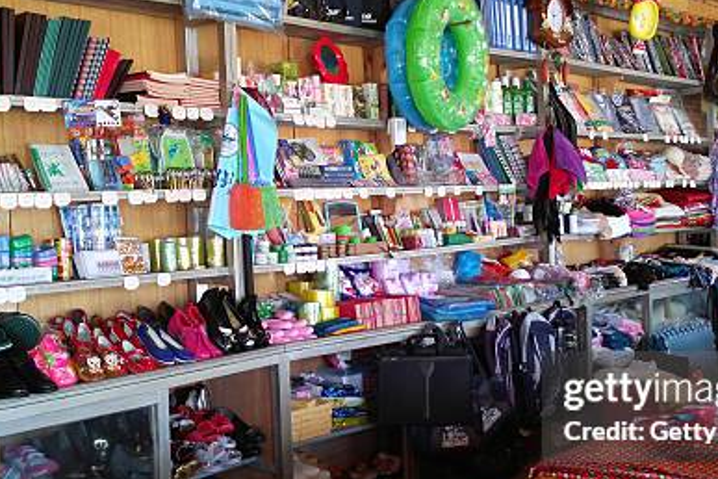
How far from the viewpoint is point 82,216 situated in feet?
13.3

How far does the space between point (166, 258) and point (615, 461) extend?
7.72 ft

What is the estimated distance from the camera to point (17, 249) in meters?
3.78

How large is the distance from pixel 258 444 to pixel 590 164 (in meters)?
3.18

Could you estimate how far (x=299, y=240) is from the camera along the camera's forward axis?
189 inches

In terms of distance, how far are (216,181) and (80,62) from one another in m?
0.73

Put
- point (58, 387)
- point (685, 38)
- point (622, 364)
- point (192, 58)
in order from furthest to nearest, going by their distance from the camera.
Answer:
1. point (685, 38)
2. point (622, 364)
3. point (192, 58)
4. point (58, 387)

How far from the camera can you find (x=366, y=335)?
4.78 meters

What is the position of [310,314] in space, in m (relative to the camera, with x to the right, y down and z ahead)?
(-0.22, 0.35, 4.72)

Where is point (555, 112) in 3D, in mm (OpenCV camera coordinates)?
(1222, -791, 6182)

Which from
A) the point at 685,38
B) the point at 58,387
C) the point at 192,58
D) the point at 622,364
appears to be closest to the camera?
the point at 58,387

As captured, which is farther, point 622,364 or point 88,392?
point 622,364

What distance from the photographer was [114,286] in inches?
161

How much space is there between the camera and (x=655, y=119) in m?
7.28

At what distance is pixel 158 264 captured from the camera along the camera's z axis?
4288mm

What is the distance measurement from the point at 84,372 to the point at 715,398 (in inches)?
89.2

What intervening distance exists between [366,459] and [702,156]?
4.01m

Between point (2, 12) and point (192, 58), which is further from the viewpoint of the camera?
point (192, 58)

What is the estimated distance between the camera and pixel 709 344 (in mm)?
7150

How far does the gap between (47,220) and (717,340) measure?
4999mm

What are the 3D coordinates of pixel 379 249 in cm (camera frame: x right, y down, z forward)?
(11, 5, 514)

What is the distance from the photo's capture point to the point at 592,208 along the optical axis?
6.80 meters

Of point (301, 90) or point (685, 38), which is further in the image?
point (685, 38)
